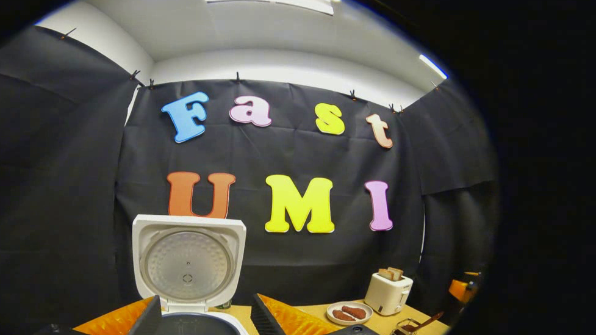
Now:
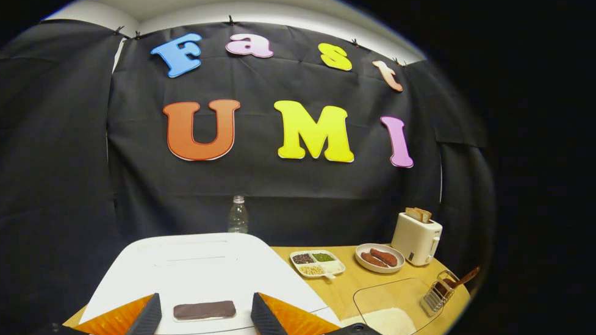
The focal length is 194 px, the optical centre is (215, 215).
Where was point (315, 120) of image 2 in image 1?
[301, 194]
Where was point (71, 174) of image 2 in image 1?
[80, 225]
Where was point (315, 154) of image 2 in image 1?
[298, 227]
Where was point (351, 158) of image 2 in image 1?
[331, 228]
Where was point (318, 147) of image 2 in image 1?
[302, 221]
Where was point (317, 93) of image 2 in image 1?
[307, 163]
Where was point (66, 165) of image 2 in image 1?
[76, 215]
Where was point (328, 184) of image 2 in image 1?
[308, 253]
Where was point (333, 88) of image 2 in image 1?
[323, 156]
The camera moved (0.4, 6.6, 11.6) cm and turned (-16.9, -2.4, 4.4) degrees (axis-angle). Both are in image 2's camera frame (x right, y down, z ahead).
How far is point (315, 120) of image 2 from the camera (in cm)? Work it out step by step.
Match in image 1: (301, 194)
Lens distortion: too large to triangulate
Depth by eye ≈ 62.0 cm
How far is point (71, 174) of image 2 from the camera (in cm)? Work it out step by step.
Match in image 1: (80, 225)
Lens distortion: too large to triangulate
Depth by eye ≈ 59.2 cm
